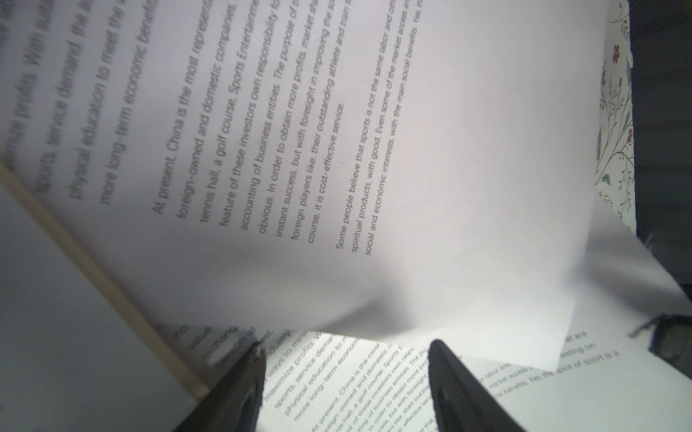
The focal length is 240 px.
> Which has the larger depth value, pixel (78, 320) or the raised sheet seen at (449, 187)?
raised sheet seen at (449, 187)
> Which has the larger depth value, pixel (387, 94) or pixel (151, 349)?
pixel (387, 94)
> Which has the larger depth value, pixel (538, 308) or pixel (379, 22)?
pixel (538, 308)
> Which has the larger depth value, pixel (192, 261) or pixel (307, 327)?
pixel (307, 327)
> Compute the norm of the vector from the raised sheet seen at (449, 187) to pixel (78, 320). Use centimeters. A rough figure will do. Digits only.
14
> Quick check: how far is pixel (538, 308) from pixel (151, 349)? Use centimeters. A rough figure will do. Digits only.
17
